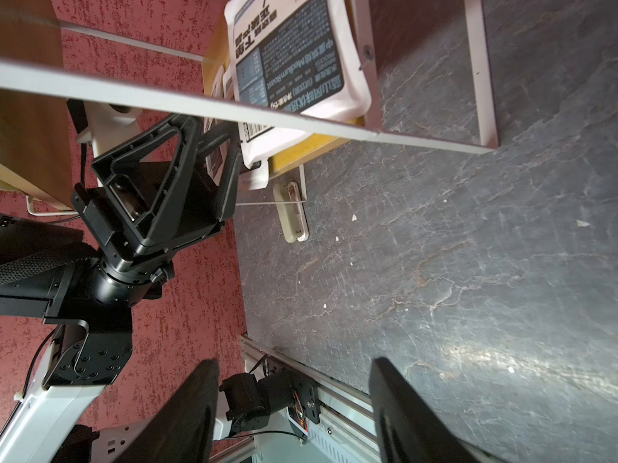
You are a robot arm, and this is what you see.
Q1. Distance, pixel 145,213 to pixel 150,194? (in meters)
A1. about 0.016 meters

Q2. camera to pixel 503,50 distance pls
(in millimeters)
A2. about 222 millimeters

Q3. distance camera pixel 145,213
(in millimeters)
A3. about 156 millimeters

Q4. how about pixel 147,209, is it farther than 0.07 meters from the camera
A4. yes

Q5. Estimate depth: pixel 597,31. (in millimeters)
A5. about 183 millimeters

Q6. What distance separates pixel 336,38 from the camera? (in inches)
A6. about 5.6 inches

